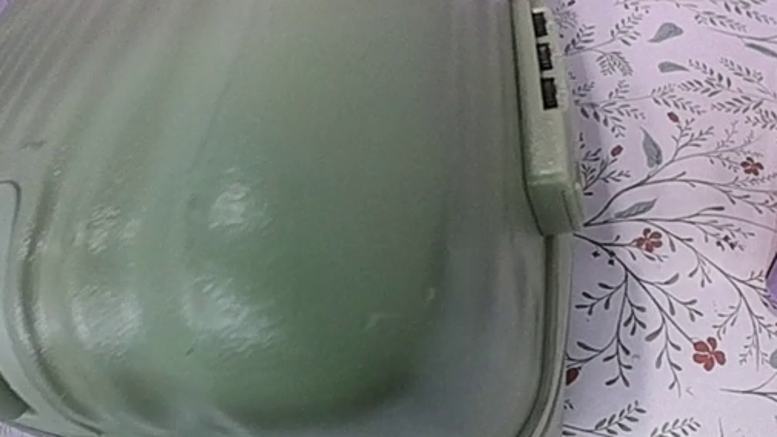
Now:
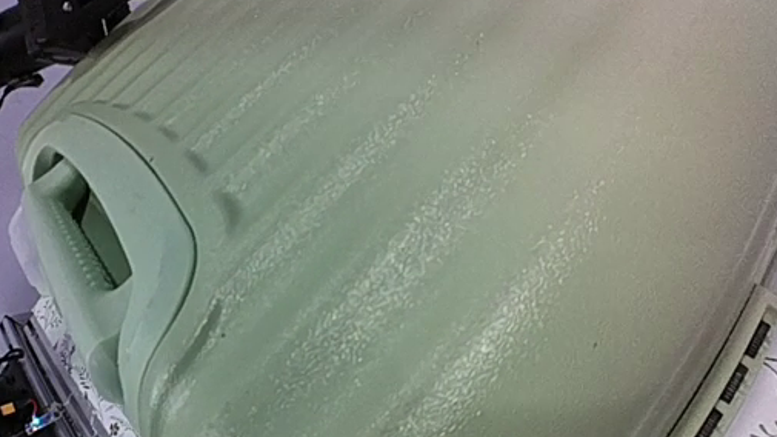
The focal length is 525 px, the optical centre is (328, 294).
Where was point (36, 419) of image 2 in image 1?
out of view
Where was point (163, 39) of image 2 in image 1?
out of view
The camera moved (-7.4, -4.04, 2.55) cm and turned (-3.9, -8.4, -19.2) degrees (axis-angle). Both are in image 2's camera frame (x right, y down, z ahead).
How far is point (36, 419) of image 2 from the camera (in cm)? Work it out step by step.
In image 1: out of view, so can't triangulate
Estimated depth ≈ 51.5 cm
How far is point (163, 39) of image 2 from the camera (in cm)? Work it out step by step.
In image 1: out of view, so can't triangulate
Estimated depth ≈ 23.8 cm
